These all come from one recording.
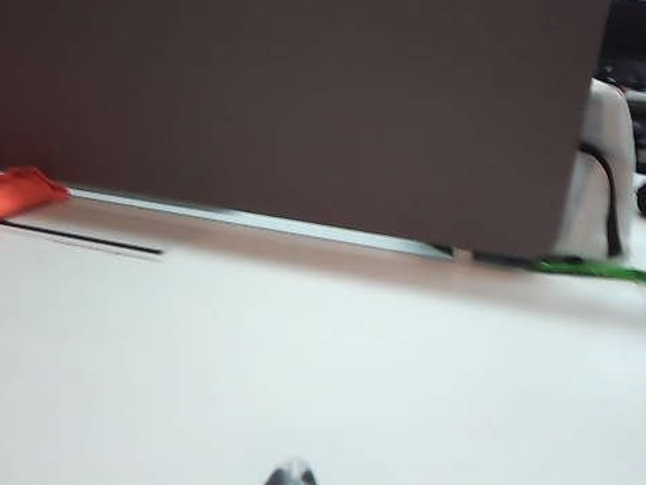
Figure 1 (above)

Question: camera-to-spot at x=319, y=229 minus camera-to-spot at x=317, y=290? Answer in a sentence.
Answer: The spot at x=319, y=229 is farther from the camera than the spot at x=317, y=290 by 18.3 centimeters.

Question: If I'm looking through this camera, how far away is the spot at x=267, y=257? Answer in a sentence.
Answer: From where the picture was taken, the spot at x=267, y=257 is about 71.1 centimeters away.

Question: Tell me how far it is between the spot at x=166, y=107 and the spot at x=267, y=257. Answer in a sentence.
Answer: The vector from the spot at x=166, y=107 to the spot at x=267, y=257 has a length of 23.6 centimeters.

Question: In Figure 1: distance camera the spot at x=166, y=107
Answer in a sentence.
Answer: The camera is separated from the spot at x=166, y=107 by 77.9 centimeters.

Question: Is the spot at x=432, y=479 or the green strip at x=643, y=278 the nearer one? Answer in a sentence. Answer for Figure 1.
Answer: Looking at the spot at x=432, y=479 and the green strip at x=643, y=278, the camera sits closer to the spot at x=432, y=479.

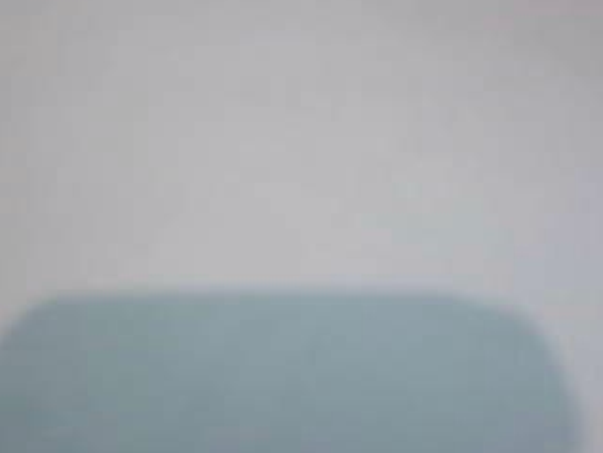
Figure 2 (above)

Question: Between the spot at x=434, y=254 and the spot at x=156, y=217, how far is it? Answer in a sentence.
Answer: As the crow flies, the spot at x=156, y=217 to the spot at x=434, y=254 is 4.2 centimeters.

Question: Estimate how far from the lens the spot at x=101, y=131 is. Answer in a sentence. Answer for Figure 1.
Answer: From where the picture was taken, the spot at x=101, y=131 is about 82.1 centimeters away.

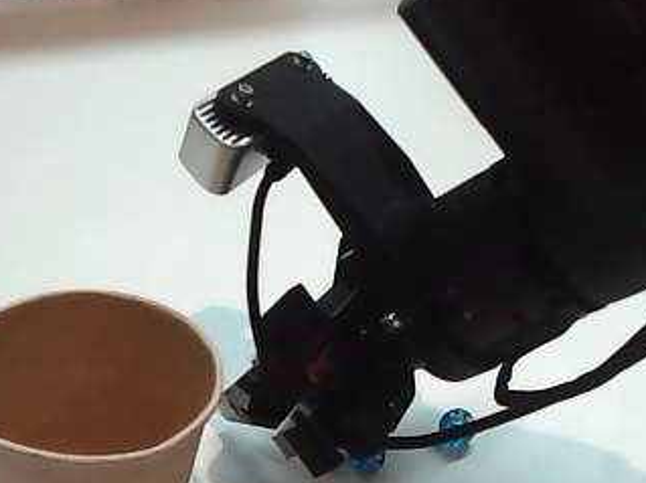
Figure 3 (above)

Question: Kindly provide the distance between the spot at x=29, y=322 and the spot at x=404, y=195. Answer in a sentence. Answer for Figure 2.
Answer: Measured point to point, the spot at x=29, y=322 and the spot at x=404, y=195 are 5.9 centimeters apart.

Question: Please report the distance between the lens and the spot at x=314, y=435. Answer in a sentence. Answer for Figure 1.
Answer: The image puts the spot at x=314, y=435 at a depth of 41.9 centimeters.

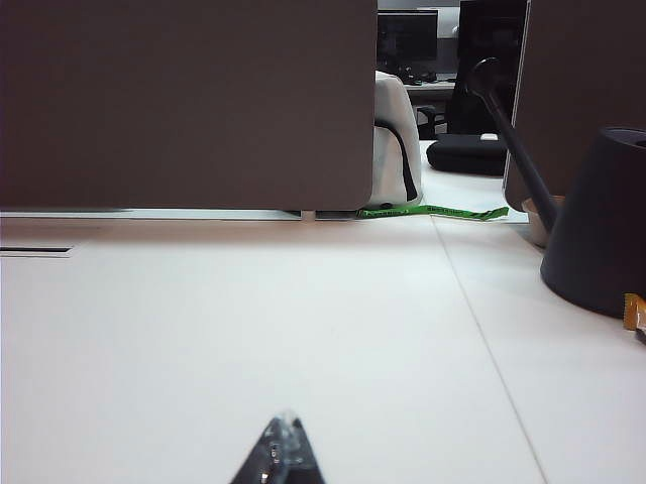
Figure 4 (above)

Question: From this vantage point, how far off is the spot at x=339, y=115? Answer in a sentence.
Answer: Measured from the camera, the spot at x=339, y=115 is 66.4 centimeters away.

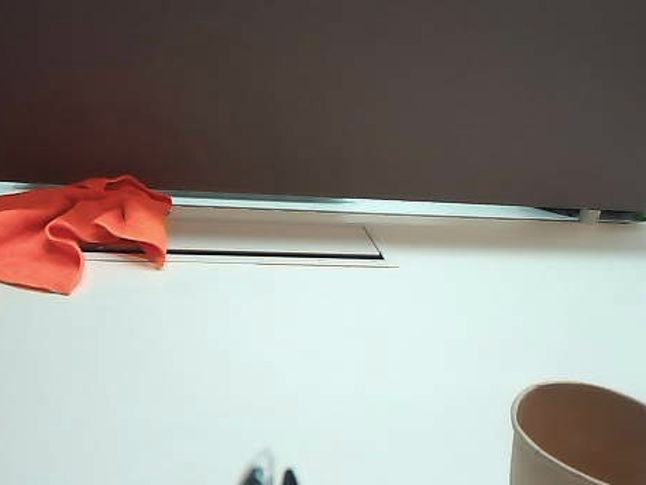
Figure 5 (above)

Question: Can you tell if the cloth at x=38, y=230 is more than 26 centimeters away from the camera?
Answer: yes

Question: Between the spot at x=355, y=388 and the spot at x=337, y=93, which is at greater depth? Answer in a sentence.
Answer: Of the spot at x=355, y=388 and the spot at x=337, y=93, the one with the larger depth is the spot at x=337, y=93.

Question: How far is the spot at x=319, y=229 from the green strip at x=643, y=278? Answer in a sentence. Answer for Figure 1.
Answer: The vector from the spot at x=319, y=229 to the green strip at x=643, y=278 has a length of 40.0 centimeters.

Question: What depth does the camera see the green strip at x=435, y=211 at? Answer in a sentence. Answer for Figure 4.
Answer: The range from the camera to the green strip at x=435, y=211 is 76.6 centimeters.

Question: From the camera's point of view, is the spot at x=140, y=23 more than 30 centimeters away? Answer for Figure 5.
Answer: yes

